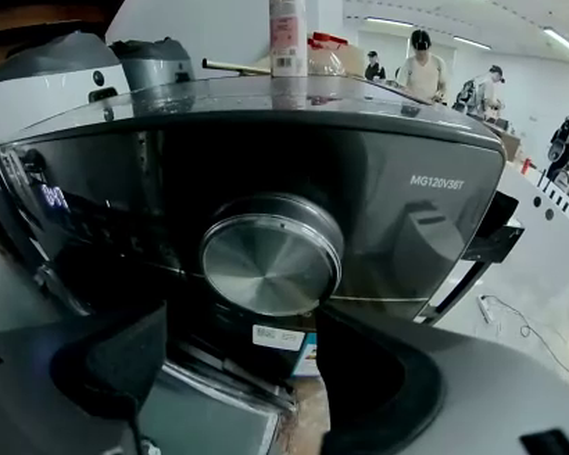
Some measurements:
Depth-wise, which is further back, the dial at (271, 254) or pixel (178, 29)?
pixel (178, 29)
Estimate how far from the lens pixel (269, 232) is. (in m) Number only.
0.078
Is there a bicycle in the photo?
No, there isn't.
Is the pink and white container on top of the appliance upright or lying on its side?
It is standing upright.
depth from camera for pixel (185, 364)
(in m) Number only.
0.173
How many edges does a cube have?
A cube has twelve edges.
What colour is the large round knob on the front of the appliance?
Silver
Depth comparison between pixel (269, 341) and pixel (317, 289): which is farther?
pixel (269, 341)
